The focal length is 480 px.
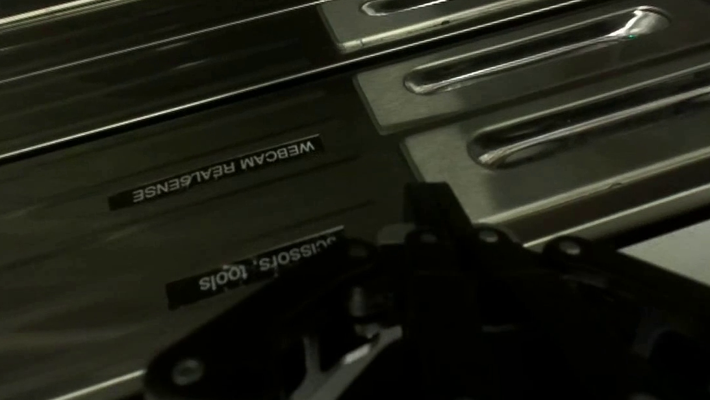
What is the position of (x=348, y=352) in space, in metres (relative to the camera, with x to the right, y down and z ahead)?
(-0.002, 0.039, 0.121)

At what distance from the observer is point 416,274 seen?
10.6 centimetres

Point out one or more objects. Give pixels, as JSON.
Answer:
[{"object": "bar handle", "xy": [623, 112]}]

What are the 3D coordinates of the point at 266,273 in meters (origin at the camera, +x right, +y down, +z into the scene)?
(-0.034, 0.028, 0.183)

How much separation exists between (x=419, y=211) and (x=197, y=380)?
0.089 m

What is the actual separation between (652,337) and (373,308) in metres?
0.064

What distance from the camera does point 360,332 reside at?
12.5 centimetres

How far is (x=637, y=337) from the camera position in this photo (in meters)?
0.105

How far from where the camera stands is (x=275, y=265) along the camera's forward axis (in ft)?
0.605

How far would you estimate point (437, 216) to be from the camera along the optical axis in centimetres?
14.7

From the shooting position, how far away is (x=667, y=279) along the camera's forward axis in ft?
0.351

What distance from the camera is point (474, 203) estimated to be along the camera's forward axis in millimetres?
192

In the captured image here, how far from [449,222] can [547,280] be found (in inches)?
1.81

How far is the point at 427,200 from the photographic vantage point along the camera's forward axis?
0.158m

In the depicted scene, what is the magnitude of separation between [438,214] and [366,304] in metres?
0.041
